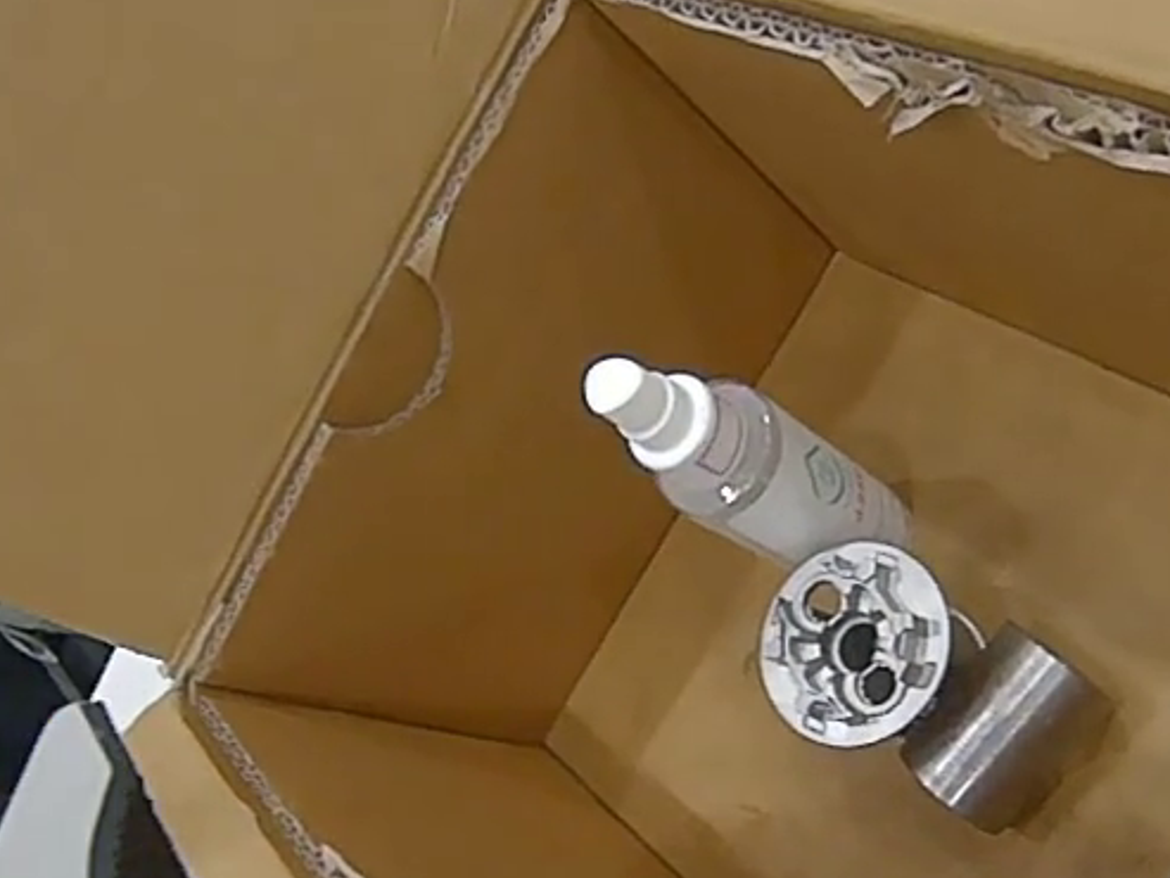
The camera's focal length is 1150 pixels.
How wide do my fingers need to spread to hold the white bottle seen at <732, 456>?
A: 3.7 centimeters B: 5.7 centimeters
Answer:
A
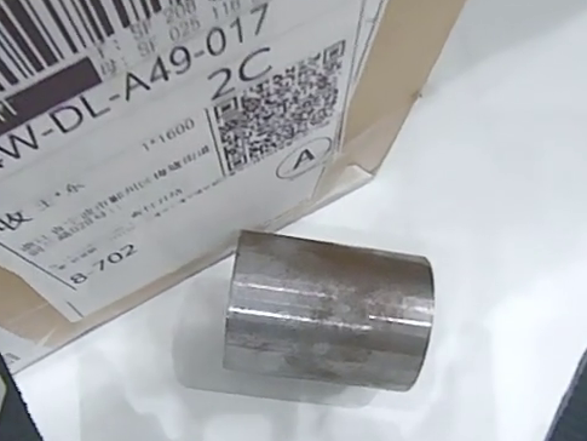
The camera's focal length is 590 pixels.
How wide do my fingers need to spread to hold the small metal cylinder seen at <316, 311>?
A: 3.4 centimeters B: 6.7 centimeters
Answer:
A
